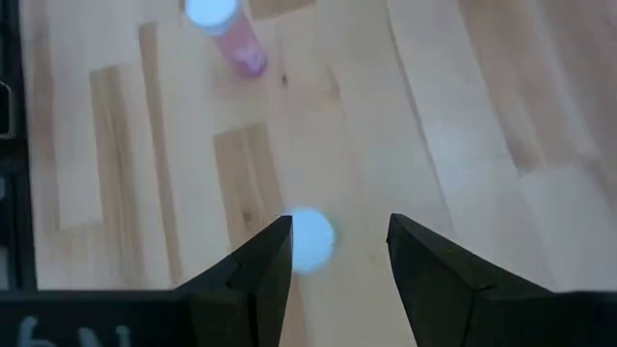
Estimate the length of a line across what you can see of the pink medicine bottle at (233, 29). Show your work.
Actual size ≈ 2.1 cm
Opposite edges: (217, 43), (246, 18)
Size in pixels = √((246 - 217)² + (43 - 18)²) = 38 px
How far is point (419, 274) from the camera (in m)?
0.08
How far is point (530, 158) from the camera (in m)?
0.18
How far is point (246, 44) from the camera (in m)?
0.18
